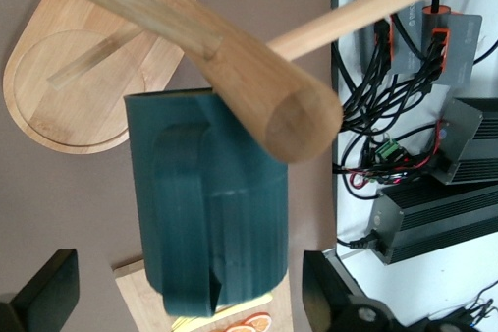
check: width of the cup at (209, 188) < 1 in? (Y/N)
N
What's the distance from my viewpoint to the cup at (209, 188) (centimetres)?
14.9 cm
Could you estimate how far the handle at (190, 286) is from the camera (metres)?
0.147 m
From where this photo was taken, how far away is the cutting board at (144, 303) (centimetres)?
52.1 cm
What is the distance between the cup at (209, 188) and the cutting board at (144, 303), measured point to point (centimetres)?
44.1 cm
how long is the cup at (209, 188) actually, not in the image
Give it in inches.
3.7 in
